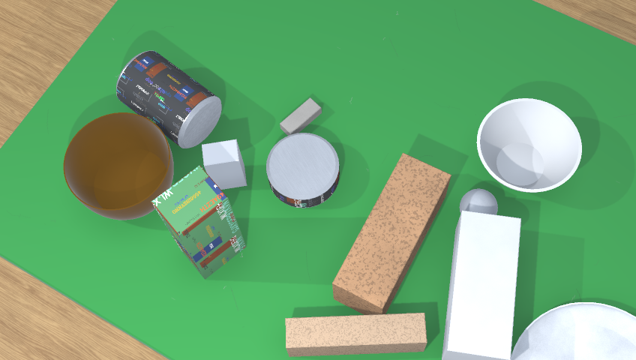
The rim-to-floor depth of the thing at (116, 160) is 6.6 cm.
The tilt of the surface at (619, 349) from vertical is 90 deg.
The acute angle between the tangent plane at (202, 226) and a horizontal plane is 90 deg.
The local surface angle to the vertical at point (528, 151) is 90 deg.
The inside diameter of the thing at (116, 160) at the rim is 11.8 cm.
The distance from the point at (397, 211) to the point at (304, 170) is 12.5 cm.
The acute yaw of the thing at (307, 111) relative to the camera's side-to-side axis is 43 deg.
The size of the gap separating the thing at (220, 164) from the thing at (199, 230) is 3.6 cm.
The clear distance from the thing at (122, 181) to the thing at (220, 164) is 3.7 cm.
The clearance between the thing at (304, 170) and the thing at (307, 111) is 0.9 cm.
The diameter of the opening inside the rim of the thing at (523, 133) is 11.0 cm.
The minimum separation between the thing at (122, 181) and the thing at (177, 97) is 0.6 cm.
